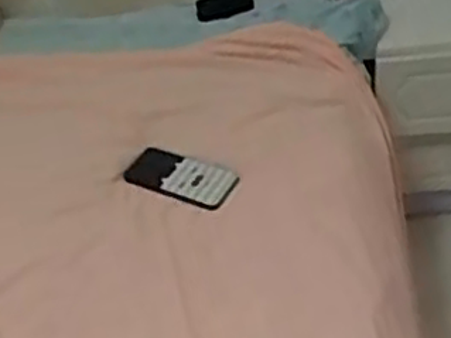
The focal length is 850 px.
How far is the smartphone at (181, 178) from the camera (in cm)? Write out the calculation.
Edge pixels: (133, 160), (231, 193)
Actual size across the line of sight ≈ 15.0 cm
Size in pixels = sqrt((231 - 133)^2 + (193 - 160)^2) = 103 px
Depth = focal length * actual size / size in pixels = 850 * 15.0 / 103 = 123.8 cm
